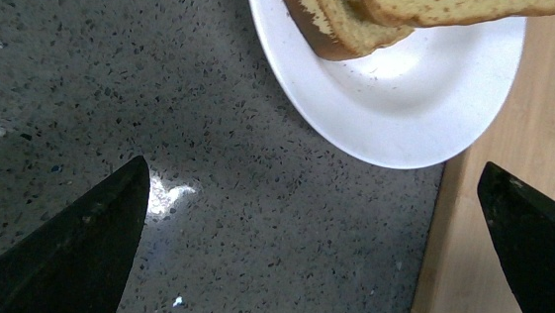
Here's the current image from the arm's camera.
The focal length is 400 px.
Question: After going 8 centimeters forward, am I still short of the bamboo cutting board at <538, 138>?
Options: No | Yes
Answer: Yes

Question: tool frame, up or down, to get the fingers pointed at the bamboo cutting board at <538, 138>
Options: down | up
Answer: down

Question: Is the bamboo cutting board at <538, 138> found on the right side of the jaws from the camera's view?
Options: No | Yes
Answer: Yes

